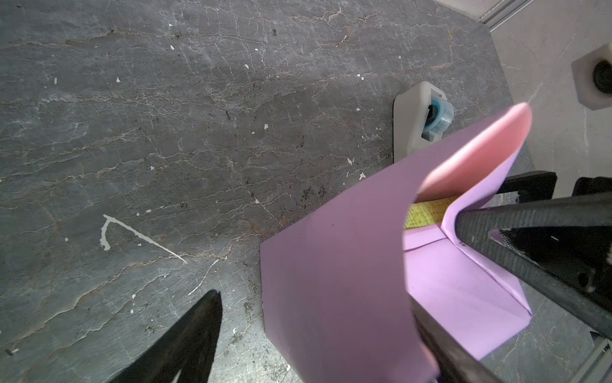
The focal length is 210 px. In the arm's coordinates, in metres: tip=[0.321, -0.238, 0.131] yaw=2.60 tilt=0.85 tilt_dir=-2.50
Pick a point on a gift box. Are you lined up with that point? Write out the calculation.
Gift box: pixel (427, 215)
Spot straight below the gripper: (253, 278)
Offset right in the image ≈ 0.073 m
Offset up in the image ≈ 0.039 m
Image right, in the arm's axes = (cos(yaw), sin(yaw)) = (cos(2.60), sin(2.60)) = (-0.857, 0.516)
Image up, in the arm's axes = (-sin(yaw), cos(yaw)) = (-0.516, -0.857)
Move = offset right × image right + offset up × image up = 0.073 × (-0.857, 0.516) + 0.039 × (-0.516, -0.857) = (-0.083, 0.004) m
Target = tip + move = (0.321, -0.238) + (-0.083, 0.004) = (0.238, -0.234) m
Length of the move = √((-0.083)² + 0.004²) = 0.083 m
Lined up (within 0.02 m)? 0.083 ≥ 0.02, so no
